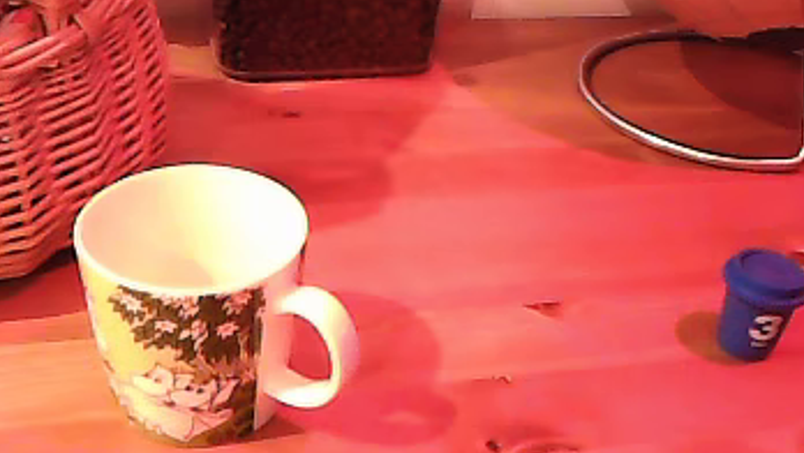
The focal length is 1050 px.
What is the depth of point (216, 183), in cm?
40.9
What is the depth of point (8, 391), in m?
0.41
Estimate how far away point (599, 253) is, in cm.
51.9
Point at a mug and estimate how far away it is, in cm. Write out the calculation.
Location: (190, 248)
Edge pixels: (157, 170), (260, 425)
Size in the image = √((260 − 157)² + (425 − 170)²) = 275 px
Actual size ≈ 10.5 cm
Depth = focal length × actual size ÷ size in the image = 1050 × 10.5 ÷ 275 = 40.1 cm
